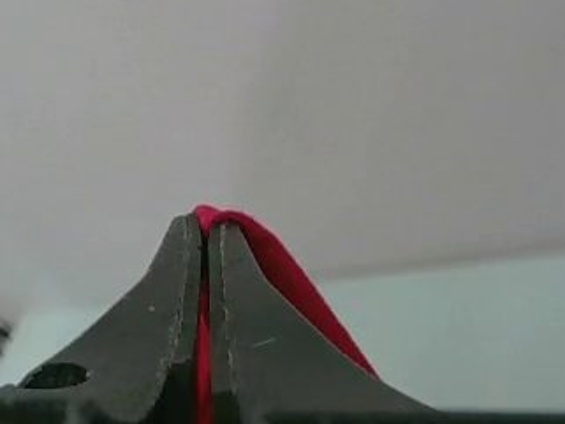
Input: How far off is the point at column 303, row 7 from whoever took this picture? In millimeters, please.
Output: 478 millimeters.
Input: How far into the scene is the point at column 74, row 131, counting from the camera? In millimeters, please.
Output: 588 millimeters.
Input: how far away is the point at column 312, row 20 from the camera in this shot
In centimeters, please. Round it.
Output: 48 centimeters.
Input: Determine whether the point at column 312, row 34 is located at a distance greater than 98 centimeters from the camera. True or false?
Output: False.
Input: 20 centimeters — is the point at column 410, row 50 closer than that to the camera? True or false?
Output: False.
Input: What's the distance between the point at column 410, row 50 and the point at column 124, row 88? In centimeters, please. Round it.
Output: 22 centimeters.
